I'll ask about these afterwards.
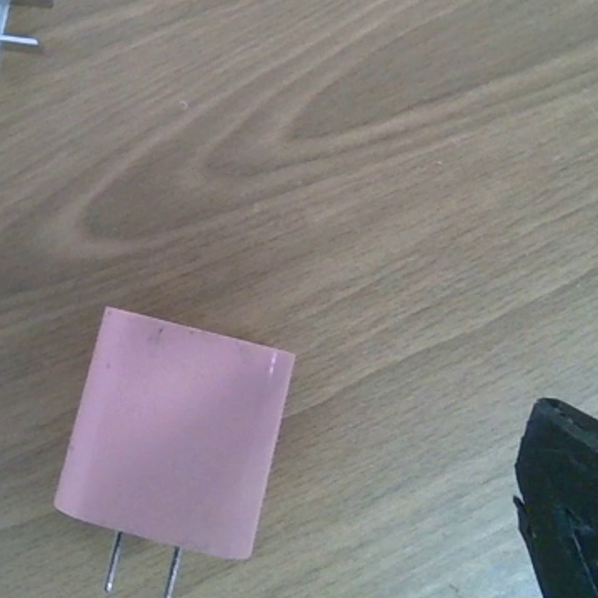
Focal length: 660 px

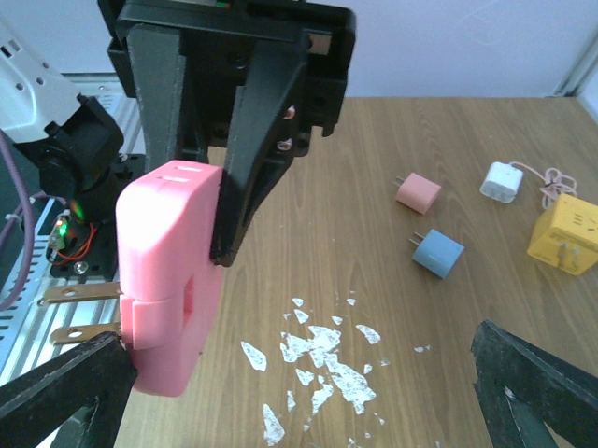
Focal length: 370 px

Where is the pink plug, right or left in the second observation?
right

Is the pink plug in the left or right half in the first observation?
left

